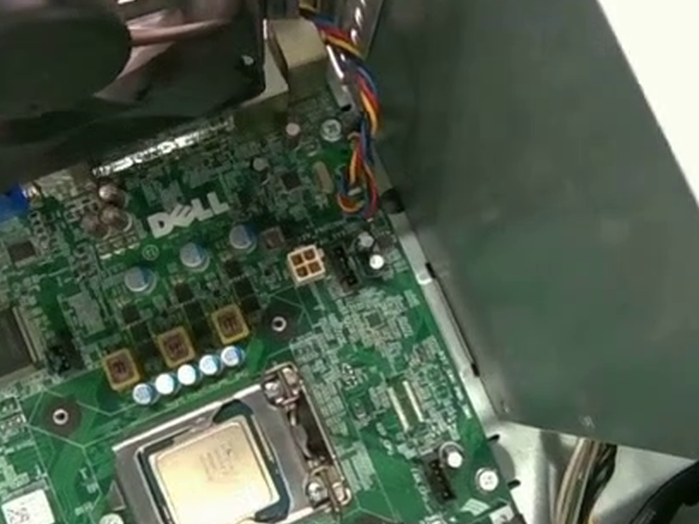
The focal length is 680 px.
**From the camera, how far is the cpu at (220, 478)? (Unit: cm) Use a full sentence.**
The z-distance from the camera to the cpu at (220, 478) is 21.4cm.

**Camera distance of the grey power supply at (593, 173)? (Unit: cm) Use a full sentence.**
Relative to the camera, the grey power supply at (593, 173) sits at a depth of 12.2cm.

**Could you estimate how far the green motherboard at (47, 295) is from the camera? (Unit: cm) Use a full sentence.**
In this image, the depth of the green motherboard at (47, 295) is roughly 22.4cm.

